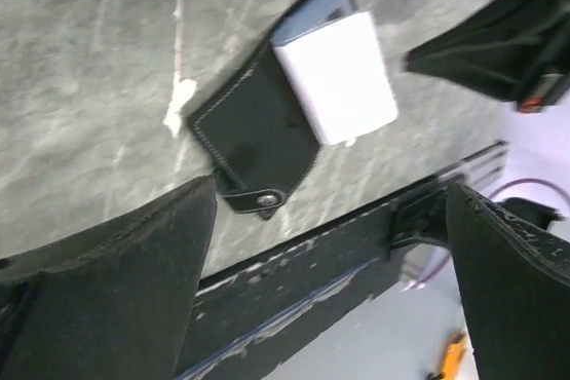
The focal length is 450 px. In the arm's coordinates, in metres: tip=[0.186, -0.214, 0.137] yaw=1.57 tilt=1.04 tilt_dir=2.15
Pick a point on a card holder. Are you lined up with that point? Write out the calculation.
Card holder: at (251, 128)
Where the gripper would land if lowered vertically: (121, 110)
Gap right in the image ≈ 0.072 m
Gap up in the image ≈ -0.029 m
Image right, in the arm's axes = (cos(yaw), sin(yaw)) = (cos(1.57), sin(1.57)) = (0.001, 1.000)
Image up, in the arm's axes = (-sin(yaw), cos(yaw)) = (-1.000, 0.001)
Move = gap right · image right + gap up · image up = 0.072 · (0.001, 1.000) + (-0.029) · (-1.000, 0.001) = (0.029, 0.072) m
Target = tip + move = (0.186, -0.214) + (0.029, 0.072) = (0.215, -0.142) m
Length of the move = √(0.029² + 0.072²) = 0.078 m
Lined up (within 0.02 m)? 0.078 ≥ 0.02, so no
